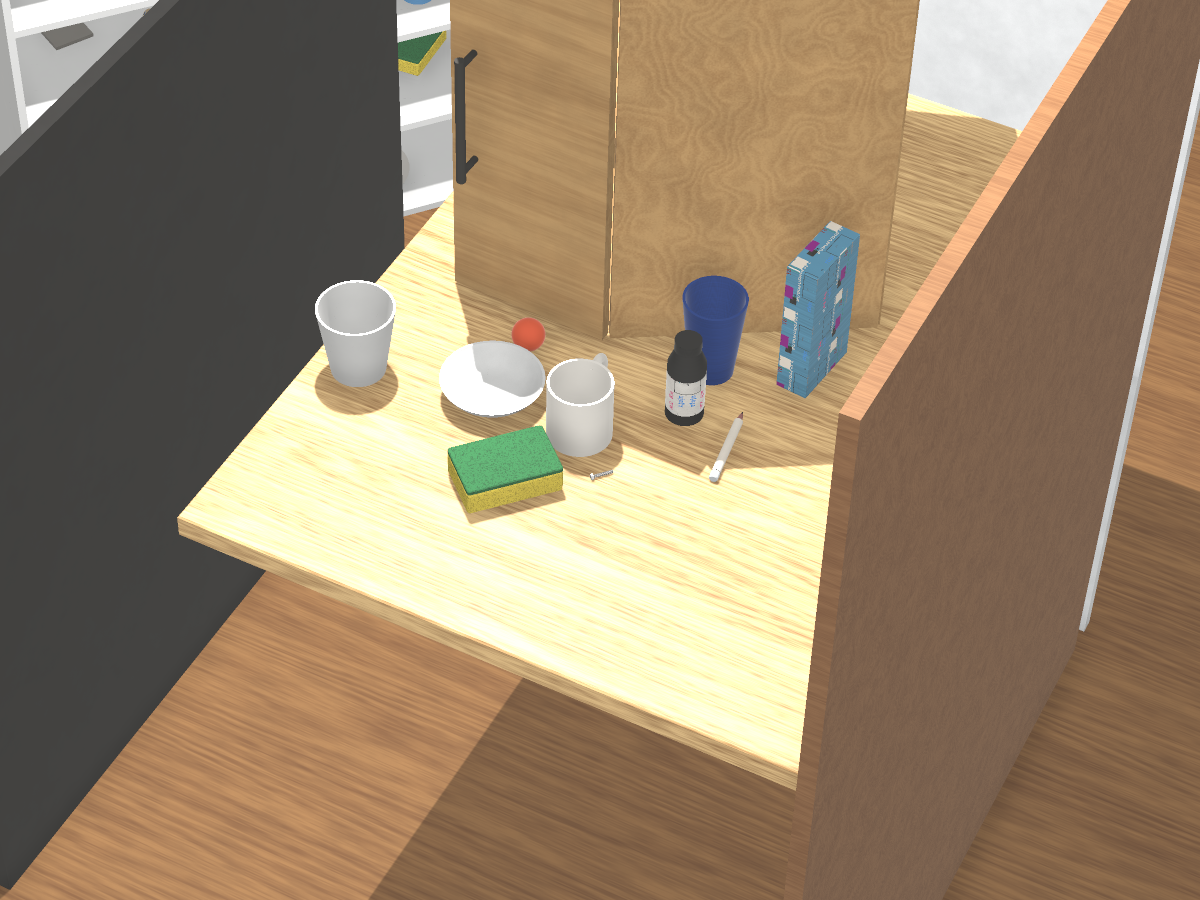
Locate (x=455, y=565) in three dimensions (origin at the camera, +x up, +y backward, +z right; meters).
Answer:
(-0.120, -3.078, -0.150)

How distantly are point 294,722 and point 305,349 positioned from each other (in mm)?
511

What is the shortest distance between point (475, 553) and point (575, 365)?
0.244 meters

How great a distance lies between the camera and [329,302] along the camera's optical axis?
3.239 m

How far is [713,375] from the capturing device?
3257mm

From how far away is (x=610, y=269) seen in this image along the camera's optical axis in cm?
338.2

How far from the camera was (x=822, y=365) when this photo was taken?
3.260 m

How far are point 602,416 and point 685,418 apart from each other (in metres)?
0.107

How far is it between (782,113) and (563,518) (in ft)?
1.583

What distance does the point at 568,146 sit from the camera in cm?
313.9

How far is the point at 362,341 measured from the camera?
319.2 cm

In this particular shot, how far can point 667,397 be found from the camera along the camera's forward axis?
3.212 m

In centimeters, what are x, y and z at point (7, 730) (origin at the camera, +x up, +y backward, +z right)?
(-34.7, -367.6, -73.3)

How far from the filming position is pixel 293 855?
3888 millimetres

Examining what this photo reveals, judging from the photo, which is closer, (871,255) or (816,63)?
(816,63)

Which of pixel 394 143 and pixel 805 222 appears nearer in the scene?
pixel 805 222

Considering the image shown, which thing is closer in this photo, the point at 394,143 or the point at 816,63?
the point at 816,63

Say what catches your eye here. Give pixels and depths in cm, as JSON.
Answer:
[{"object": "sponge", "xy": [505, 469], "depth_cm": 312.7}, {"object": "bowl", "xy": [492, 378], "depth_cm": 326.4}]
